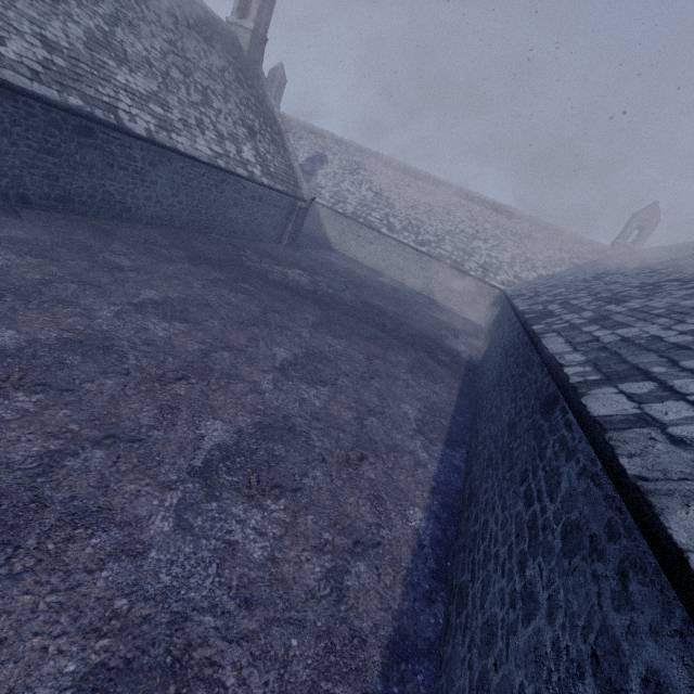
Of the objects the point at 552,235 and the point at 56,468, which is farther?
the point at 552,235

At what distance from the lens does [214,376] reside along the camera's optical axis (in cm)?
624

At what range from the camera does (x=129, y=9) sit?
1209 centimetres

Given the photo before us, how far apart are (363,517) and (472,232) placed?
2823 cm

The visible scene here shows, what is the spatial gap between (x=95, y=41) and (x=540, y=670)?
16.5 meters

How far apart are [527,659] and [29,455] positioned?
4832 mm

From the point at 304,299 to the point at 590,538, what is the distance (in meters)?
11.3

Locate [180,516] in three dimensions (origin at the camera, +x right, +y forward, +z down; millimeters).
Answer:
(-1797, 3746, 1832)

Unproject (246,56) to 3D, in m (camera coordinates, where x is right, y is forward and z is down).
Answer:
(-5.51, 19.08, -15.95)

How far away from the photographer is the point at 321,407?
6.82 m

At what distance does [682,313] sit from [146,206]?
1495 cm

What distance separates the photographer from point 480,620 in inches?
124

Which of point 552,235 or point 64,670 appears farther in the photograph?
point 552,235

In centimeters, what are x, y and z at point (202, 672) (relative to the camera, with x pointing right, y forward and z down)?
(-114, 272, 256)

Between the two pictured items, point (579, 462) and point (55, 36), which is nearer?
point (579, 462)

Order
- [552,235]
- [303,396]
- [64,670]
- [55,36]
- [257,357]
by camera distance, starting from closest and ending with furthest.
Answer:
[64,670] → [303,396] → [257,357] → [55,36] → [552,235]

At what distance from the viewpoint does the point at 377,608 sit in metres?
3.75

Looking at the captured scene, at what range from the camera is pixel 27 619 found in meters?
2.59

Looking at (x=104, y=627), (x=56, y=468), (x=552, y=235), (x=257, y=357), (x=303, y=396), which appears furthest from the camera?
(x=552, y=235)

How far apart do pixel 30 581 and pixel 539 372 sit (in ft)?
21.7

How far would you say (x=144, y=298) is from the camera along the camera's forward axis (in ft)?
25.5

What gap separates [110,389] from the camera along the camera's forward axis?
4.94 metres

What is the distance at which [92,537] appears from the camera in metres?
3.23
